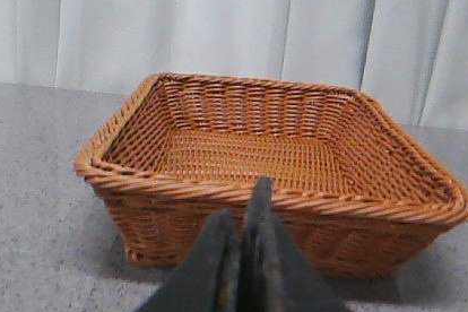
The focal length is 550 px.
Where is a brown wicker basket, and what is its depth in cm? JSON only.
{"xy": [362, 197], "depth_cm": 31.5}
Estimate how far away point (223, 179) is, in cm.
47.6
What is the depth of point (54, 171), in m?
0.49
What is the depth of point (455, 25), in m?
0.77
